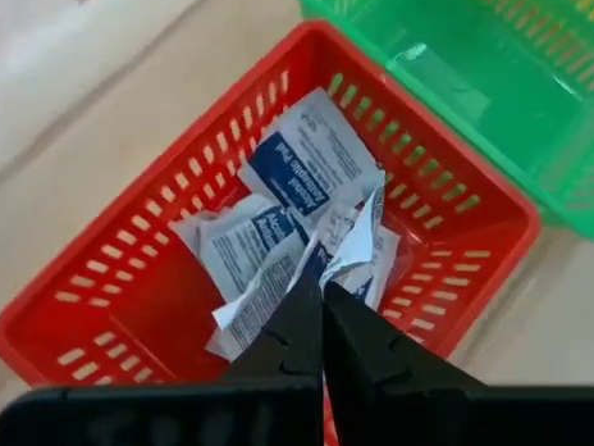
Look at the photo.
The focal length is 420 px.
> distance camera the small red plastic bin seen at [131, 262]
Report lengths in cm. Reply in plain English.
Roughly 16.3 centimeters.
> Looking at this photo, is the point at [173, 60] farther from the camera than the point at [316, 310]? Write 1 for yes and 0 for no.
1
> Depth of the point at [266, 290] from the viewer? Report lengths in cm. Reply in plain English.
I'd estimate 16.2 centimeters.
> Estimate how far from the lens the point at [233, 280] is. Report lengths in cm. Reply in plain English.
Close to 16.2 centimeters.
> Guess how far the point at [23, 273] is from the lens. Report lengths in cm. Reply in plain English.
I'd say 17.7 centimeters.
> What's the distance to the point at [214, 95] from the camera position? Report lengths in cm. Reply in plain English.
Close to 20.1 centimeters.
